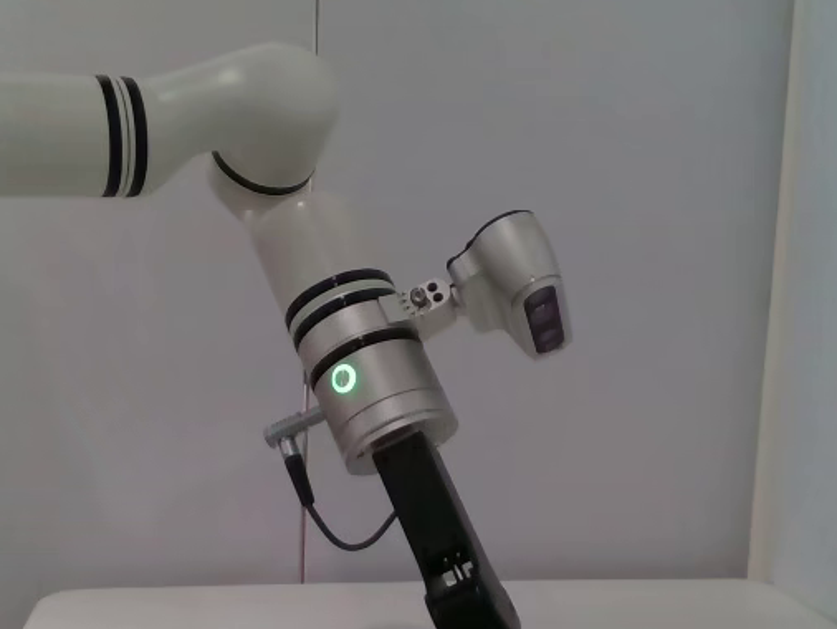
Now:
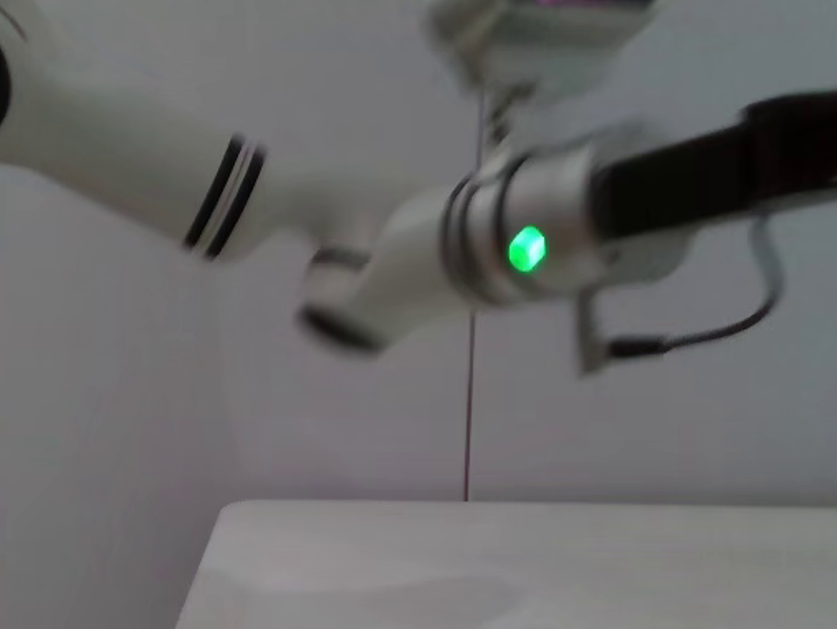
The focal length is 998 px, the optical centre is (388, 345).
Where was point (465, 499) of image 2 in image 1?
[298, 580]
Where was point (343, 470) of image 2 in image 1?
[170, 564]
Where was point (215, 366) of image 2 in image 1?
[32, 458]
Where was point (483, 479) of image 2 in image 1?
[316, 567]
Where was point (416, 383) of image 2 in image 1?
[245, 471]
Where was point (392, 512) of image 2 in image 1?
[218, 607]
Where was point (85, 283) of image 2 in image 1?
out of view
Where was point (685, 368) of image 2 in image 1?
[513, 450]
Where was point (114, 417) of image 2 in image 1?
out of view
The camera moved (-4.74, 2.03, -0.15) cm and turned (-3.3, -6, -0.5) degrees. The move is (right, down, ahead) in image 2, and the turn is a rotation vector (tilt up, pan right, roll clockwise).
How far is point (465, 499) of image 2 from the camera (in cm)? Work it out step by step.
Same point in image 1: (298, 580)
Lens distortion: small
Corrected for the turn = (298, 580) rotated by (3.3, 6, 0.5) degrees = (401, 519)
Disparity in x = 401 - 465 = -64 px
Pixels from centre = 401 - 388 = 13 px
Depth = (focal length · move right - pixels from centre · move ahead) / disparity = (998 · (-4.74) - 13 · (-0.15)) / (-64) = (-4730.52 - (-1.95)) / (-64) = -4728.57 / (-64) = 73.9 cm
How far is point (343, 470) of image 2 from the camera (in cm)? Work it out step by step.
Same point in image 1: (170, 564)
Lens distortion: small
Corrected for the turn = (170, 564) rotated by (3.3, 6, 0.5) degrees = (278, 500)
Disparity in x = 278 - 343 = -65 px
Pixels from centre = 278 - 388 = -110 px
Depth = (focal length · move right - pixels from centre · move ahead) / disparity = (998 · (-4.74) - (-110) · (-0.15)) / (-65) = (-4730.52 - 16.5) / (-65) = -4747.02 / (-65) = 73.0 cm
